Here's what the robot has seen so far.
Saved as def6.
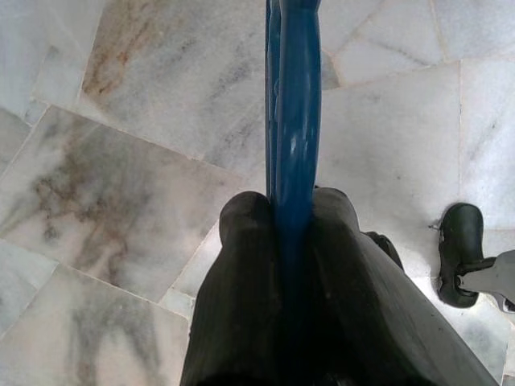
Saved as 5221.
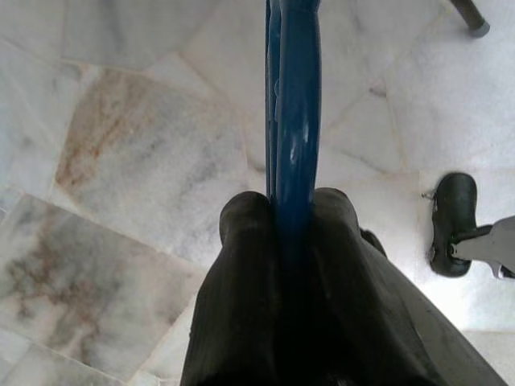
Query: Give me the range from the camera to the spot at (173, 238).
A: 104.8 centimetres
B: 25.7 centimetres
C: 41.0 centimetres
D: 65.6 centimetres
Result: D: 65.6 centimetres
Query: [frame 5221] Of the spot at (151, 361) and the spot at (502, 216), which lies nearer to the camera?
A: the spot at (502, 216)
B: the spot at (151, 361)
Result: A: the spot at (502, 216)
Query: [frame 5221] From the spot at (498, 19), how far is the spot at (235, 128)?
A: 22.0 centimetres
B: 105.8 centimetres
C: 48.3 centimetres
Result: C: 48.3 centimetres
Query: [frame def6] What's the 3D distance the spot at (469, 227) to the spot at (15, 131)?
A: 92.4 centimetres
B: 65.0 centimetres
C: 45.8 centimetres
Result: A: 92.4 centimetres
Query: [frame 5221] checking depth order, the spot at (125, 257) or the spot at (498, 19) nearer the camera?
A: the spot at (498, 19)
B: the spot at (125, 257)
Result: A: the spot at (498, 19)
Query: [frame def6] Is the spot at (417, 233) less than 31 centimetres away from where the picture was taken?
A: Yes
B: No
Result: B: No
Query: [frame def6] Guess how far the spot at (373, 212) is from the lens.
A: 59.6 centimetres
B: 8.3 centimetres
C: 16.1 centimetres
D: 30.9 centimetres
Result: A: 59.6 centimetres
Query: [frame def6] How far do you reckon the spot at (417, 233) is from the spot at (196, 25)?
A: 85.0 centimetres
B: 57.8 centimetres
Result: B: 57.8 centimetres
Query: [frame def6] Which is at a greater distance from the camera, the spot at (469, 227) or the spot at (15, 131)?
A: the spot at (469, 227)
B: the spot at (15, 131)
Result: B: the spot at (15, 131)
